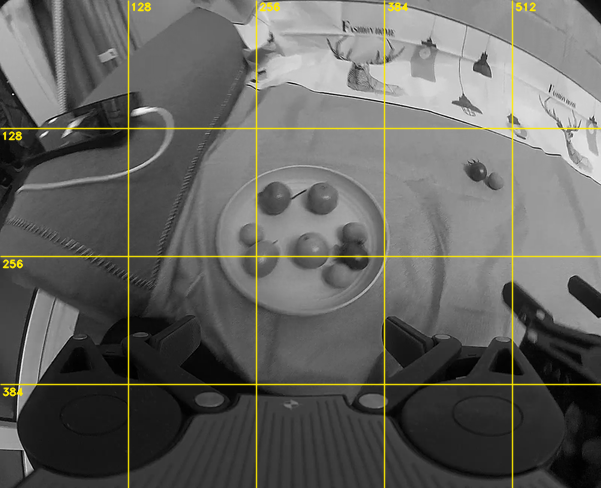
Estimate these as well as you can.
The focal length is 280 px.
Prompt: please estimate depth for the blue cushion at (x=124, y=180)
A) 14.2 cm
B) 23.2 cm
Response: B

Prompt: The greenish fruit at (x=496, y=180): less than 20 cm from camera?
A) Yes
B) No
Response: B

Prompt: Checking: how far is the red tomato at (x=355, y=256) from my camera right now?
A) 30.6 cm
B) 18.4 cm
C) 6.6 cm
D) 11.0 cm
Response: A

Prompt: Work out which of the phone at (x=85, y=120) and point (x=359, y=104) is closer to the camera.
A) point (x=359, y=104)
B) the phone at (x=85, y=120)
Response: B

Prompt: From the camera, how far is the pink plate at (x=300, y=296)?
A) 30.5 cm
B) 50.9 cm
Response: A

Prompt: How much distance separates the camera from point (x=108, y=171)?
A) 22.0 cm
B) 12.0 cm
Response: A

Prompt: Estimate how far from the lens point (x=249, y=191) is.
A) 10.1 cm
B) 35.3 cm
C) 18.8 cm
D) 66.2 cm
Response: B

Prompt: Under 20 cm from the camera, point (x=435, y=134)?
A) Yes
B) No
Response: B

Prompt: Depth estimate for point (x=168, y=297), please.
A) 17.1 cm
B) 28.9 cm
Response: B

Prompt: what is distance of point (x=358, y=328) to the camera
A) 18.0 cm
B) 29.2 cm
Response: B

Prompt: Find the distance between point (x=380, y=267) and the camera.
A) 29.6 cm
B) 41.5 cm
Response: A

